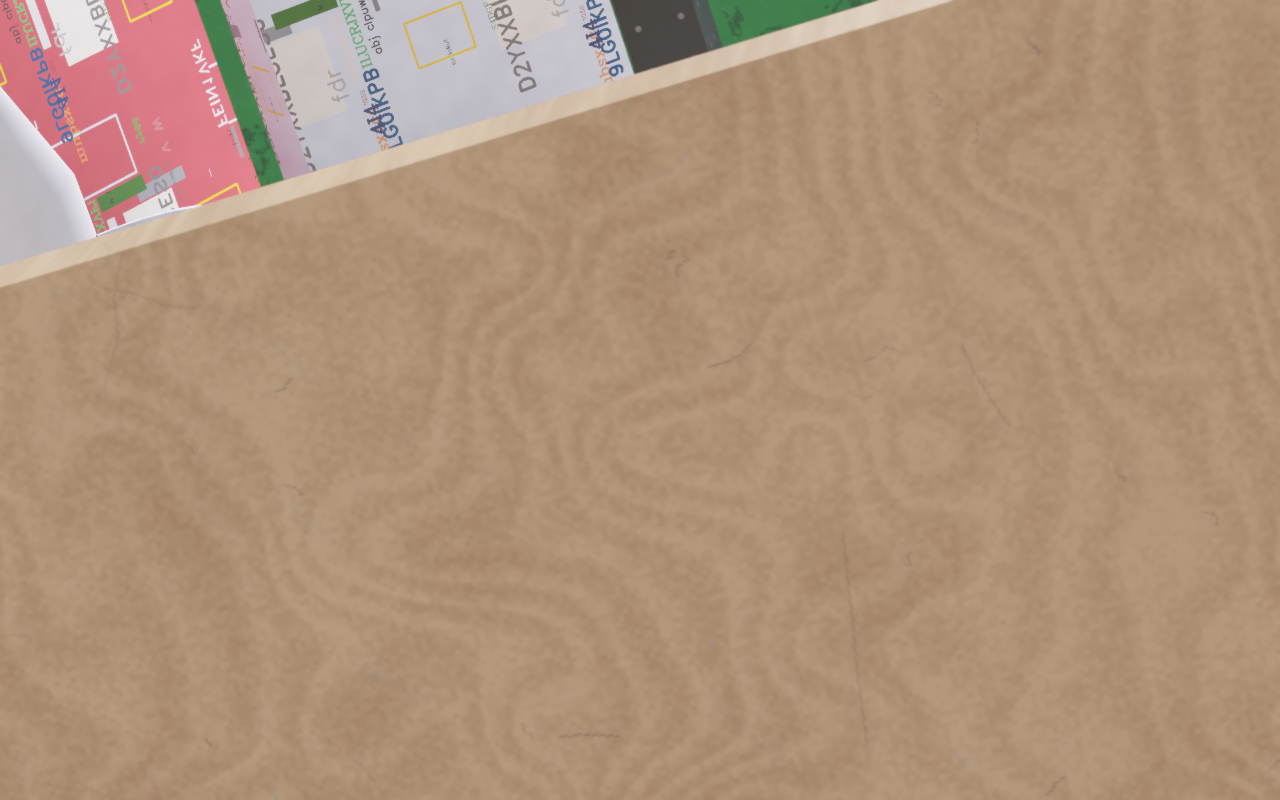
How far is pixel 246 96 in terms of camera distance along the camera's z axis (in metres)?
4.98

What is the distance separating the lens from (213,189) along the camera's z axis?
1851 mm

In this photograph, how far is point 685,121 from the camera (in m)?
0.68

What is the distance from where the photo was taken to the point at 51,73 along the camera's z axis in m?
1.78

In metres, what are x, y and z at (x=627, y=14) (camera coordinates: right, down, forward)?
(-0.014, -0.427, 4.367)

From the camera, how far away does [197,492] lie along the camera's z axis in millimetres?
703

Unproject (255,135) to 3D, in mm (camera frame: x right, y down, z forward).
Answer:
(-486, -334, 4988)

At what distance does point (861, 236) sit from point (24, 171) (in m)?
0.76

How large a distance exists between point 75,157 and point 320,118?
0.494ft

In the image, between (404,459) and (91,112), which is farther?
(91,112)

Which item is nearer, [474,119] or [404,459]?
[404,459]

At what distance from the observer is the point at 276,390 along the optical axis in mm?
696

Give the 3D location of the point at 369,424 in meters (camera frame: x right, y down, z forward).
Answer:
(-0.048, 0.004, 0.696)

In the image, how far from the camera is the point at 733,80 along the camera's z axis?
67.3 centimetres

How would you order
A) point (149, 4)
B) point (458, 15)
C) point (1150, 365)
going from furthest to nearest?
point (149, 4)
point (458, 15)
point (1150, 365)

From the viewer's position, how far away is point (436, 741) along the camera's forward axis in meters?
0.71

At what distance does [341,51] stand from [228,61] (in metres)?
3.30

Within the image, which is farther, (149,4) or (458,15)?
(149,4)

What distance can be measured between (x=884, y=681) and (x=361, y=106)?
3.361ft

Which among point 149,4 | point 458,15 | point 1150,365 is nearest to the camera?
point 1150,365

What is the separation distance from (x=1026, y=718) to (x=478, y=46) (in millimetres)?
1041

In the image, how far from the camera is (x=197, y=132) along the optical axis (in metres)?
1.85

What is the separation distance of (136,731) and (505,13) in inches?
40.31
